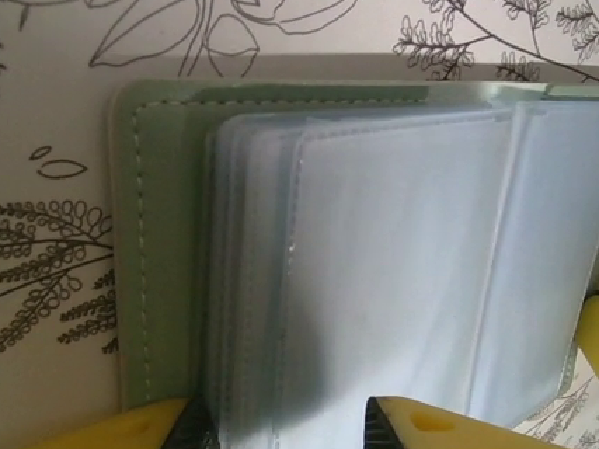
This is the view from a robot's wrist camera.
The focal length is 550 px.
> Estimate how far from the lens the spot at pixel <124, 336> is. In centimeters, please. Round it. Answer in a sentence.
Along the camera's viewing axis, the spot at pixel <124, 336> is 8 centimeters out.
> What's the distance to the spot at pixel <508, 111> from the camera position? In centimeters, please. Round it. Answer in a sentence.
The spot at pixel <508, 111> has a depth from the camera of 11 centimeters.
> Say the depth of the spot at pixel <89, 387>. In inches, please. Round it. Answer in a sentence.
From the viewpoint of this photo, the spot at pixel <89, 387> is 3 inches away.
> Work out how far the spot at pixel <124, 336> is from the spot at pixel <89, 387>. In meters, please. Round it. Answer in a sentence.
The 3D distance between the spot at pixel <124, 336> and the spot at pixel <89, 387> comes to 0.01 meters.
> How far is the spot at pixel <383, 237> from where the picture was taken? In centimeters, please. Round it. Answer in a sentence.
The z-distance from the camera to the spot at pixel <383, 237> is 10 centimeters.
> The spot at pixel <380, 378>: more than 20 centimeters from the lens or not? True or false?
false
